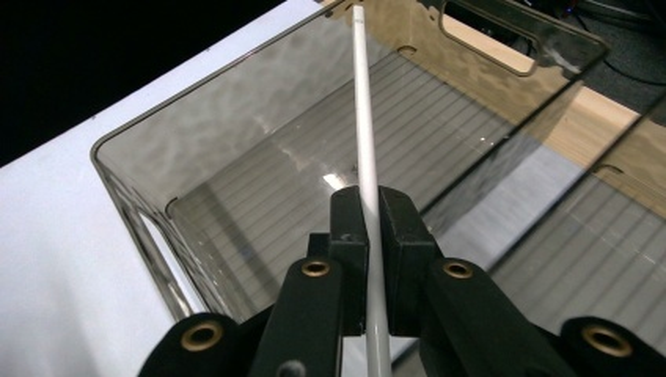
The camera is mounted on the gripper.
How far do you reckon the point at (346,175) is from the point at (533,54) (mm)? roughly 159mm
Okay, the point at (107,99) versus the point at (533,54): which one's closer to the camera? The nearer one is the point at (533,54).
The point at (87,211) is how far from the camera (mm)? Its depth is about 265mm.
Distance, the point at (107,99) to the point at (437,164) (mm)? About 375mm, straight-line.
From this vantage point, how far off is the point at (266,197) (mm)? 251mm from the camera.
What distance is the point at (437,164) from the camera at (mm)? About 250mm.
